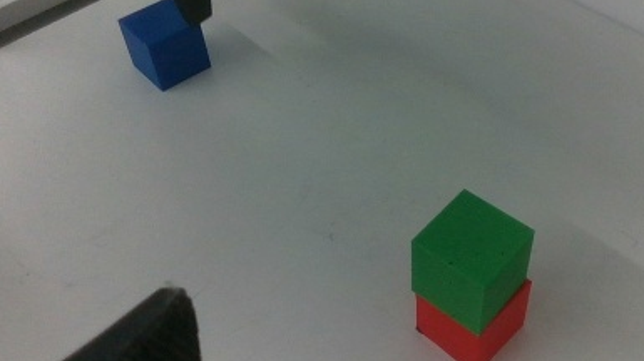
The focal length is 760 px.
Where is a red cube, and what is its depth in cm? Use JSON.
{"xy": [472, 348], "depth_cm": 45.1}
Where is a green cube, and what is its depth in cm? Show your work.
Location: (472, 248)
Edges: (437, 305), (502, 212)
Size in the image = √((502 − 437)² + (305 − 212)²) = 113 px
Physical size ≈ 6.7 cm
Distance = focal length × physical size / size in the image = 760 × 6.7 / 113 = 45.1 cm
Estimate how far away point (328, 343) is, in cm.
48.9
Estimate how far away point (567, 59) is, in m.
0.67
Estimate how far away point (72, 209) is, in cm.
57.1
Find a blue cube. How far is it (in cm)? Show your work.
Location: (166, 44)
Edges: (149, 7), (181, 79)
Size in the image = √((181 − 149)² + (79 − 7)²) = 79 px
Physical size ≈ 6.5 cm
Distance = focal length × physical size / size in the image = 760 × 6.5 / 79 = 62.5 cm
